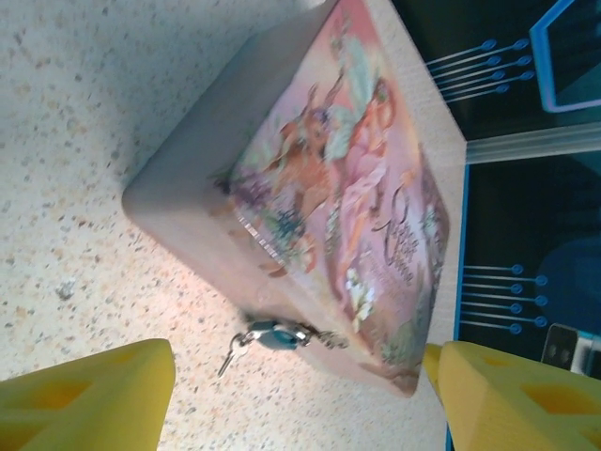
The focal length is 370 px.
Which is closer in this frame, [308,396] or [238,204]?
[238,204]

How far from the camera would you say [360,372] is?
0.842 feet

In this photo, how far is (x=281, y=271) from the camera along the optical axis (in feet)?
0.543

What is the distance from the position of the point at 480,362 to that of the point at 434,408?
582 mm

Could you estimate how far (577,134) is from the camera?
67.4 centimetres

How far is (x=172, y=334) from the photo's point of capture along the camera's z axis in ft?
0.701

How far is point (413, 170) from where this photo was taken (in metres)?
0.287

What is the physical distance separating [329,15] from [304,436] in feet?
1.033

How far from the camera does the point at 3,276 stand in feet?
0.498

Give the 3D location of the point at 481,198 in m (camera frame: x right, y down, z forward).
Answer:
(0.384, -0.056, 0.773)

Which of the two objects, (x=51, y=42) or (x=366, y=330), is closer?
(x=51, y=42)

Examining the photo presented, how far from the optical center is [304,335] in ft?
0.731

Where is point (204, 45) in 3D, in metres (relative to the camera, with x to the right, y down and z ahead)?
(-0.062, -0.116, 0.236)

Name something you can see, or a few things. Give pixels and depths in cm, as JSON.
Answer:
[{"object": "little blue padlock", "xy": [274, 334], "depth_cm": 23.5}, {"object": "worktop", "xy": [76, 141], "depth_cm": 17.5}, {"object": "pink tin box", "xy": [329, 169], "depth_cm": 19.2}]

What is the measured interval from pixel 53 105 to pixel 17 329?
0.101m

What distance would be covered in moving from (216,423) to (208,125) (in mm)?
187

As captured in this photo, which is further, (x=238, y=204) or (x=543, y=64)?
(x=543, y=64)

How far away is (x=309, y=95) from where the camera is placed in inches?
7.06
